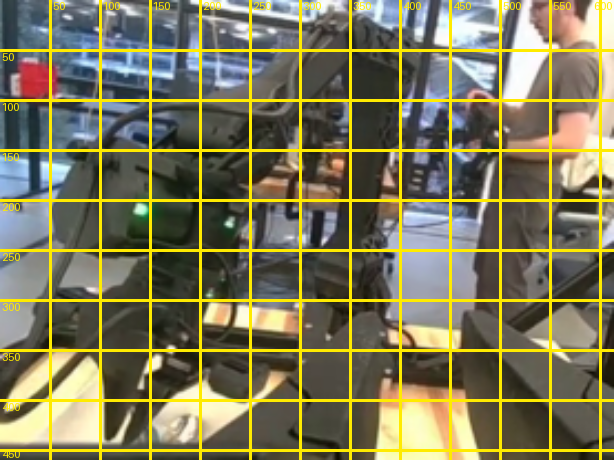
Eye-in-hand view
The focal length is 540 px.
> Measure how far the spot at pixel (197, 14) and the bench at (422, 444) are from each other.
430.1 cm.
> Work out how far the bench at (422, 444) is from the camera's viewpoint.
56.6 cm.
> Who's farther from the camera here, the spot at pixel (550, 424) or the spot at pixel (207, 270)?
The spot at pixel (207, 270).
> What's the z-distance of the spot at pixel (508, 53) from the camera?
433.3 cm.
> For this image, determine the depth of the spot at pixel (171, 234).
39.4 cm.
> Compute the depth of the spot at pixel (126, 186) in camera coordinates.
36.5 cm.
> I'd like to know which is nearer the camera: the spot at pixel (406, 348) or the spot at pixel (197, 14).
The spot at pixel (406, 348).
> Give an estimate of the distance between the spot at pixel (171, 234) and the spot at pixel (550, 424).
35.6 cm.
